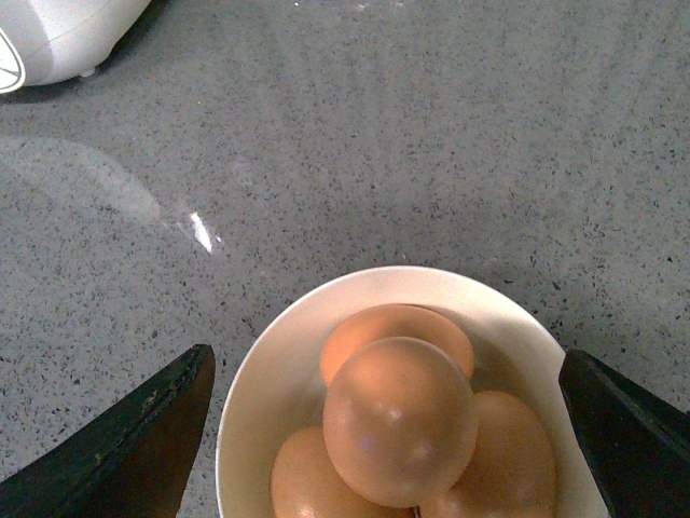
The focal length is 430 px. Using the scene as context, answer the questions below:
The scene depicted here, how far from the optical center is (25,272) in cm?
25.6

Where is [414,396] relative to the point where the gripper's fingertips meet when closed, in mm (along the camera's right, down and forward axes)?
(9, 10, 4)

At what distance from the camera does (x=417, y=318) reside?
0.154 metres

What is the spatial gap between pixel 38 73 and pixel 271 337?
0.297m

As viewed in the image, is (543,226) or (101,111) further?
(101,111)

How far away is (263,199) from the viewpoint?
0.251 metres

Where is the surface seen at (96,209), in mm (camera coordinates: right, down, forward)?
(-159, -35, 272)

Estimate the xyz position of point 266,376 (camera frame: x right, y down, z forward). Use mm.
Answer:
(-29, 41, 157)

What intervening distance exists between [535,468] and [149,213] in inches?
9.49

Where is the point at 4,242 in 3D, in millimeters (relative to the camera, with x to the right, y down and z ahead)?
(-218, -14, 271)

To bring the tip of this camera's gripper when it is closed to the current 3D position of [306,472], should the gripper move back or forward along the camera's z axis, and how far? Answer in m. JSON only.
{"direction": "forward", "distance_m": 0.036}

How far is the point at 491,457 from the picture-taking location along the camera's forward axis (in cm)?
12.6

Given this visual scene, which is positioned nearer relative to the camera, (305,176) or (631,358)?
(631,358)

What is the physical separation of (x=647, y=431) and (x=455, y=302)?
0.085 metres

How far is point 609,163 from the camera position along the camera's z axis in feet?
0.732

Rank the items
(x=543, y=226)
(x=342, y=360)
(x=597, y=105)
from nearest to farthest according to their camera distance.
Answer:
(x=342, y=360) < (x=543, y=226) < (x=597, y=105)

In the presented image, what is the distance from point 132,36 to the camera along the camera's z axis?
0.369 metres

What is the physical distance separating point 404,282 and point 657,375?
0.110 metres

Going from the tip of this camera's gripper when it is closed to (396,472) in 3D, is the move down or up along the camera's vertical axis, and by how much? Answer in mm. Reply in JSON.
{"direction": "down", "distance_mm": 29}

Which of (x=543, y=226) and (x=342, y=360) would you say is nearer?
(x=342, y=360)

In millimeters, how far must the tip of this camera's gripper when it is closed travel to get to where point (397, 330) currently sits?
52

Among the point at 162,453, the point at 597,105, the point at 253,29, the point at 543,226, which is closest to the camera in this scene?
the point at 162,453

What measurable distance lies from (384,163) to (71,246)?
0.643 feet

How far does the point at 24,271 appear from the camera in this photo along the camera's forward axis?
0.257 metres

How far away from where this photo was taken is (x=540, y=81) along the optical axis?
261mm

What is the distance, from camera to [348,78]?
0.294 m

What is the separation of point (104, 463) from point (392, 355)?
6.8 centimetres
